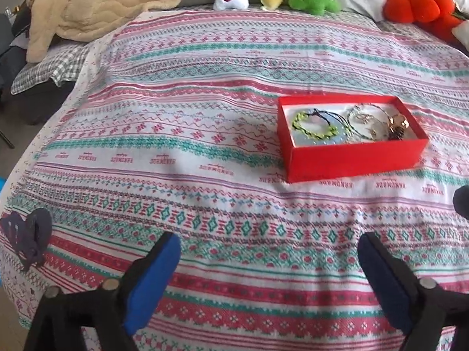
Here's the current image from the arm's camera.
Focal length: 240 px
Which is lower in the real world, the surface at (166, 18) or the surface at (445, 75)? The one that's lower is the surface at (445, 75).
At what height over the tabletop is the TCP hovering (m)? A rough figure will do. The fingertips are 0.09 m off the tabletop.
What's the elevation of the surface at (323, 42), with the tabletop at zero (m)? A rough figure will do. Relative to the tabletop, the height of the surface at (323, 42) is 0.02 m.
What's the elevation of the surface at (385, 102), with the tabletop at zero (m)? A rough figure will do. Relative to the tabletop, the height of the surface at (385, 102) is 0.03 m.
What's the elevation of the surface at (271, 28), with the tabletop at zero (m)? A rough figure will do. The surface at (271, 28) is 0.03 m above the tabletop.
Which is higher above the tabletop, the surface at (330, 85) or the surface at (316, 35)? The one that's higher is the surface at (316, 35).
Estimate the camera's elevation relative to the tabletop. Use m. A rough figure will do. The lens's height over the tabletop is 0.21 m.
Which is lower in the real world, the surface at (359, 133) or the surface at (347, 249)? Of the surface at (359, 133) and the surface at (347, 249), the surface at (347, 249) is lower.
